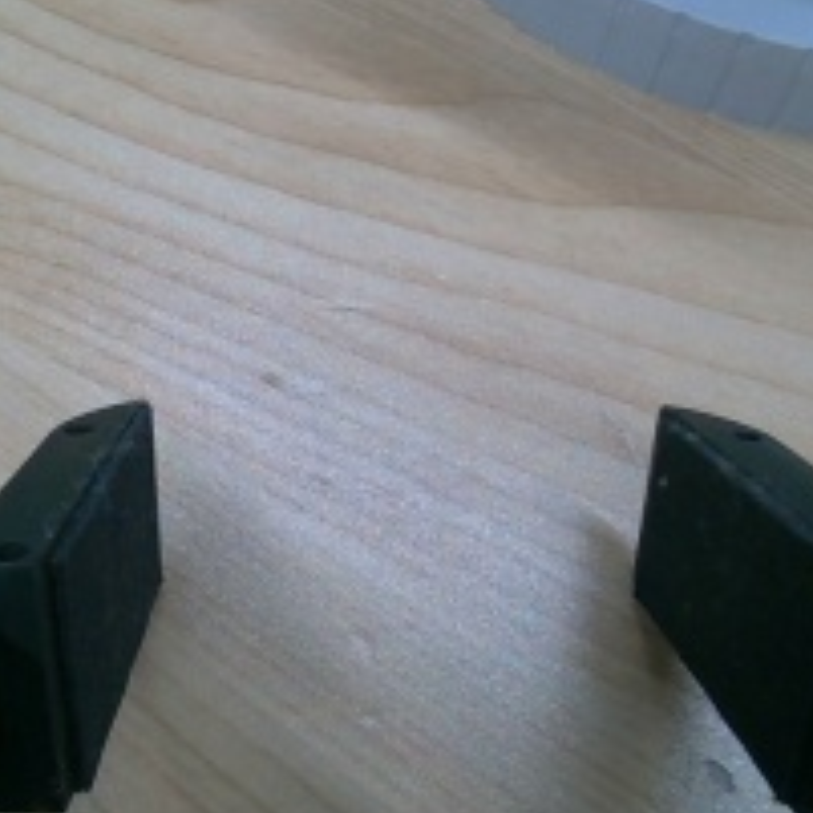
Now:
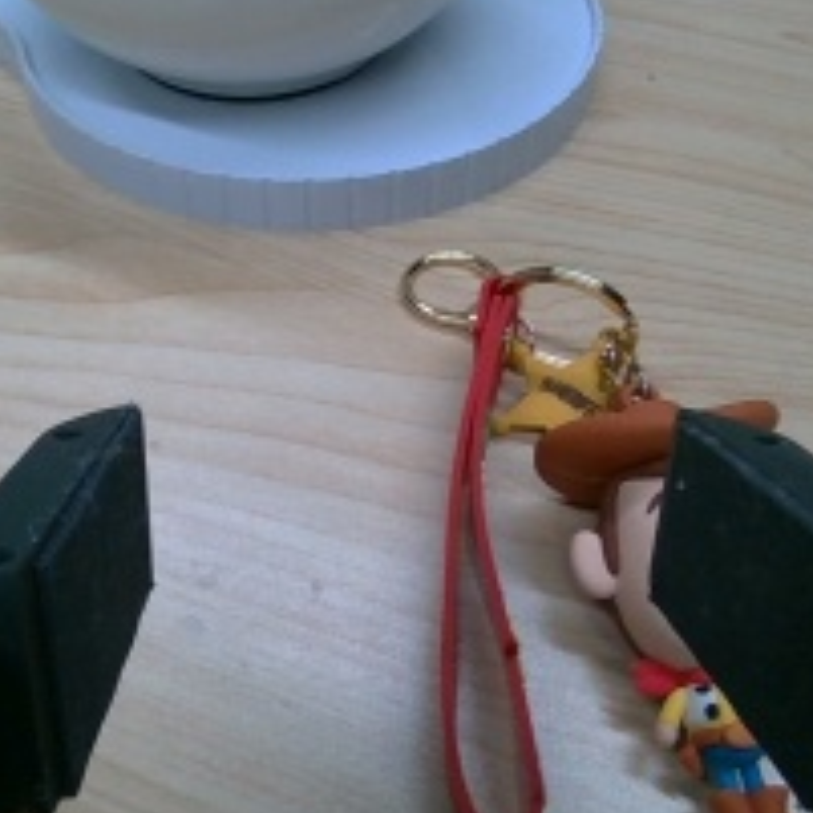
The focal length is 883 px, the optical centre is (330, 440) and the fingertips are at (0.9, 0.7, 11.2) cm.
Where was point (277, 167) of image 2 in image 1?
out of view
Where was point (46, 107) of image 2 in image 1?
out of view
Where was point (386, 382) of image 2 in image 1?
out of view
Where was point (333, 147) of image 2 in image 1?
out of view
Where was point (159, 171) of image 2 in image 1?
[635, 12]
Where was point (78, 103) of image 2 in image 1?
out of view
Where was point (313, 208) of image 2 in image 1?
out of view
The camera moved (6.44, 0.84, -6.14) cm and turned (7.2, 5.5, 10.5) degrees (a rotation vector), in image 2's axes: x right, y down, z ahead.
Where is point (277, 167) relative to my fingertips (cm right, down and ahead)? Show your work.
In image 1: out of view, so can't triangulate
Estimated depth ≈ 21.0 cm
Right of the camera = (x - centre x) * depth / focal length = (277 - 330) * 21.0 / 883 = -1.3 cm
Down from the camera = (y - centre y) * depth / focal length = (167 - 440) * 21.0 / 883 = -6.5 cm
Offset = (right, down, depth) - fingertips = (-1.3, -6.5, 21.0) - (0.9, 0.7, 11.2) = (-2.2, -7.2, 9.8) cm
Would closing now pinch that exact spot? no
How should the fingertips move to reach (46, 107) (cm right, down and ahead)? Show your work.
In image 1: out of view, so can't triangulate
Estimated depth ≈ 22.9 cm
Right of the camera = (x - centre x) * depth / focal length = (46 - 330) * 22.9 / 883 = -7.4 cm
Down from the camera = (y - centre y) * depth / focal length = (107 - 440) * 22.9 / 883 = -8.6 cm
Offset = (right, down, depth) - fingertips = (-7.4, -8.6, 22.9) - (0.9, 0.7, 11.2) = (-8.3, -9.3, 11.7) cm
Would closing now pinch that exact spot? no
